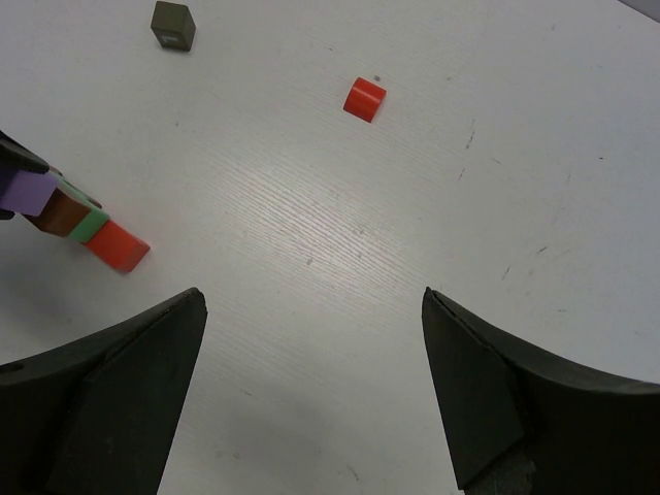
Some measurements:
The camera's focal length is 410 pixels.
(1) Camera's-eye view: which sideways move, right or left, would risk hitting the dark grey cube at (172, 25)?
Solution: left
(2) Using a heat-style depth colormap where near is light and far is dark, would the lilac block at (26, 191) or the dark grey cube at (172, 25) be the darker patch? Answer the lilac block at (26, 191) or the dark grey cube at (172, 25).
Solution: the dark grey cube
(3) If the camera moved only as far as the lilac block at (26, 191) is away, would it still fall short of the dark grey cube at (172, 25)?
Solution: yes
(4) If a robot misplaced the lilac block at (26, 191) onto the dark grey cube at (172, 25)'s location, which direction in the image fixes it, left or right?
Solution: left
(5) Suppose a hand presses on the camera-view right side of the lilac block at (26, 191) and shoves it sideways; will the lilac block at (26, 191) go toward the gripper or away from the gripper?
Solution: away from the gripper
